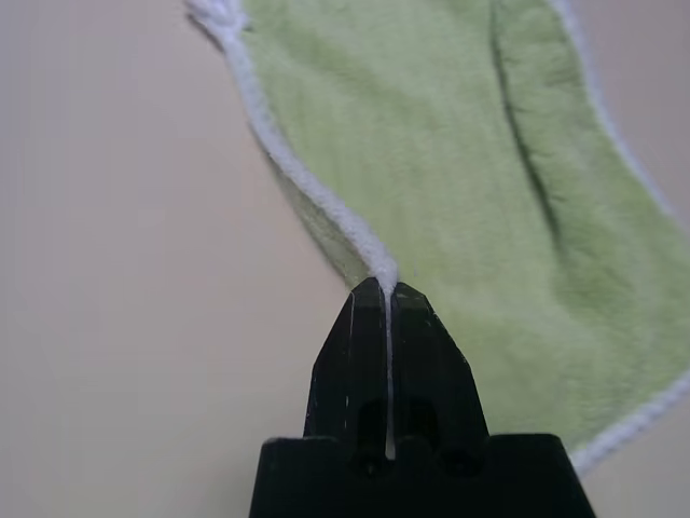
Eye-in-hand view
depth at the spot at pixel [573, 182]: 18.0 cm.
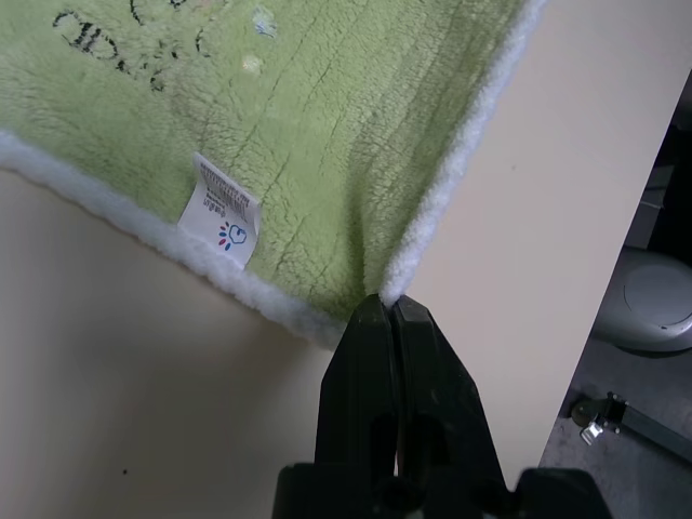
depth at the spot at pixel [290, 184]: 13.9 cm.
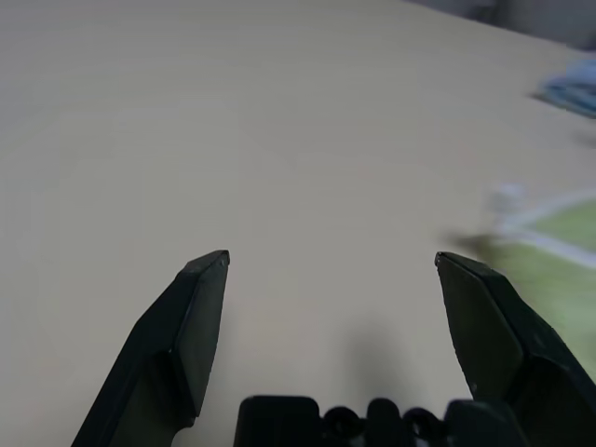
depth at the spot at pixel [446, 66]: 58.1 cm.
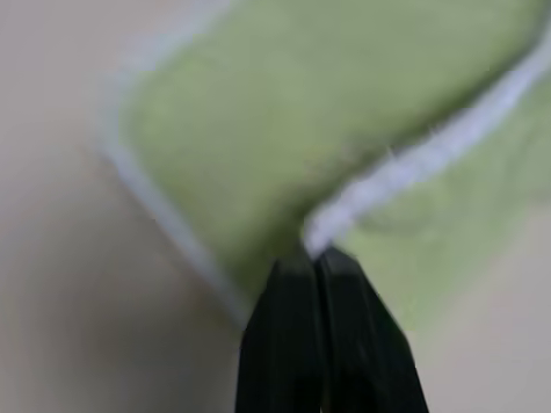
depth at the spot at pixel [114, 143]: 19.7 cm.
